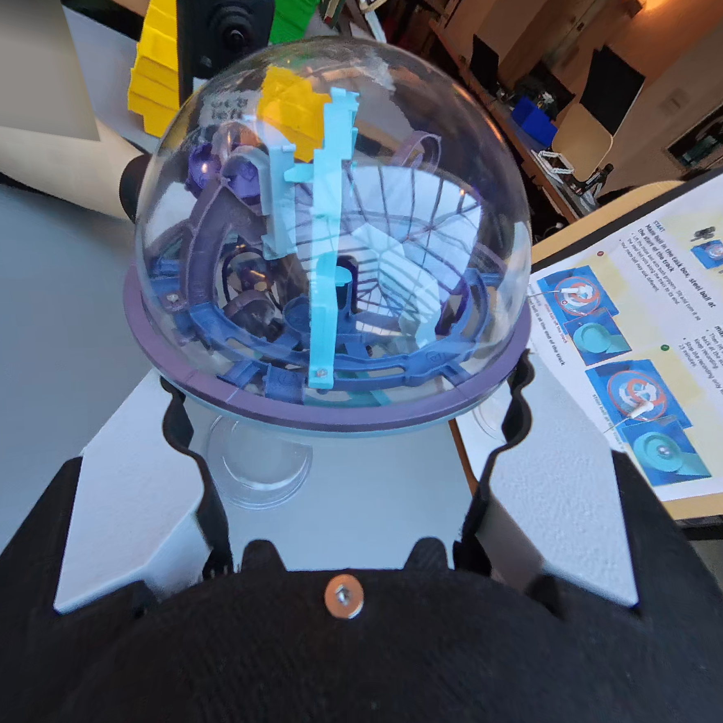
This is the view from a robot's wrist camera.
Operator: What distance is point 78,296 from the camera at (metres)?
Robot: Its depth is about 0.317 metres.
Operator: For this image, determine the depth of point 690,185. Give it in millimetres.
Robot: I'd estimate 374 millimetres.
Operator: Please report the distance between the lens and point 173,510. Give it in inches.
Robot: It's roughly 2.5 inches from the lens.
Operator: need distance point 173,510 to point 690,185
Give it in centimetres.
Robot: It comes to 54.5 centimetres.
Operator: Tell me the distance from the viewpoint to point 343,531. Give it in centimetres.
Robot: It's about 34.1 centimetres away.
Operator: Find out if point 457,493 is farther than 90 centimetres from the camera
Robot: no
